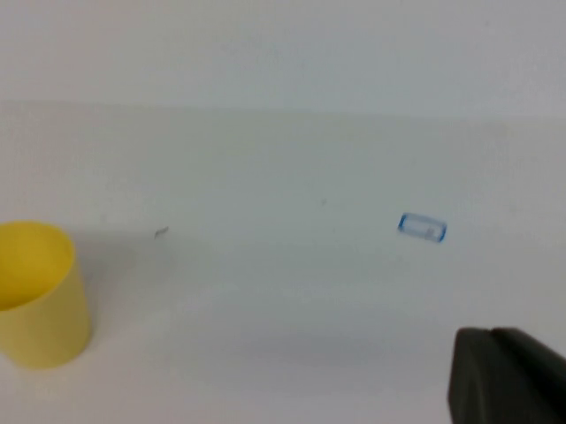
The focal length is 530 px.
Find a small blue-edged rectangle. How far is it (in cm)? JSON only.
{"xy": [422, 226], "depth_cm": 47.5}
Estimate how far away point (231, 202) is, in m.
0.49
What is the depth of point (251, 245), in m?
0.45
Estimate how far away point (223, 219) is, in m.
0.47
